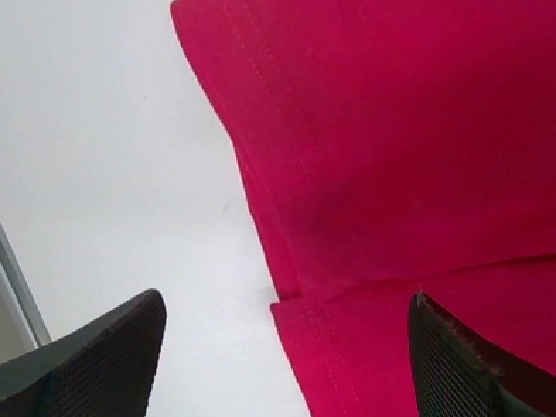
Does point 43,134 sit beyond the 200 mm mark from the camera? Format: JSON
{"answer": true}
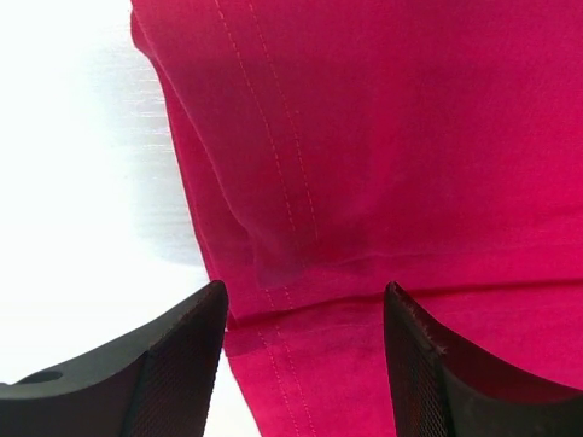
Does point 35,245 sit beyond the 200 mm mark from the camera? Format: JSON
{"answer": false}
